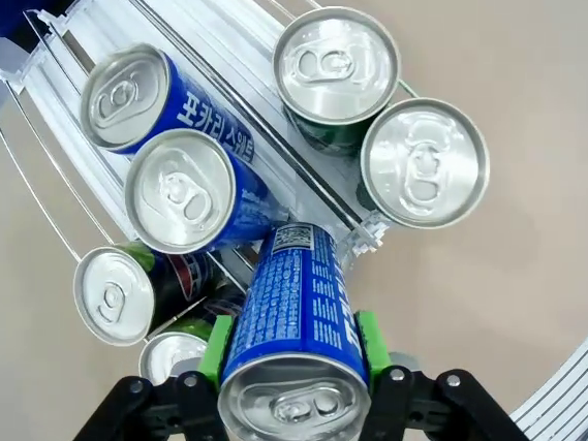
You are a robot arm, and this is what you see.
> how much deeper in the frame is point <493, 375> than point <271, 399>
Answer in a sentence.
It's 17.0 cm farther away.
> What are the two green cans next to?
Each other, beside the rack
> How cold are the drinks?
I can't tell their temperature from the photo.
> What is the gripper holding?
It is holding a blue can with white text between its green fingertips.
> How far back from the lens is point <542, 222>? Tell me briefly.
26.6 cm from the camera.
> Please report the distance between the lens and point <133, 125>. Tell me briefly.
Around 15.1 cm.
> Work out how far the spot at <208, 18> is from the camera's viewpoint. Tell me briefly.
28.1 cm, roughly.
